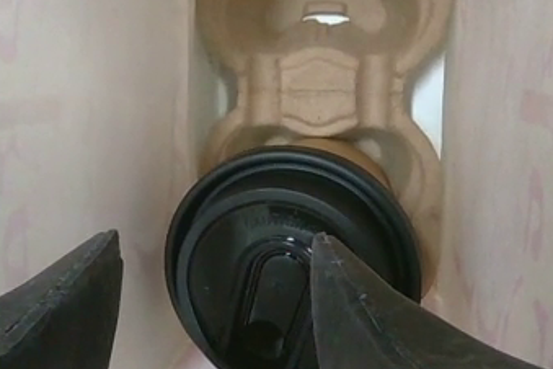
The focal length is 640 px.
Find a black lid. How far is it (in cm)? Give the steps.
Position in the image: (243, 231)
Edges: (198, 344), (374, 179)
Apparent span = √((374 - 198)² + (344 - 179)²) = 241 px
Real span ≈ 7.7 cm
Depth = focal length × real span / apparent span = 640 × 7.7 / 241 = 20.4 cm
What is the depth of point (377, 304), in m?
0.099
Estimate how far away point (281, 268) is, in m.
0.202
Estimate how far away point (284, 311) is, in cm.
20.3
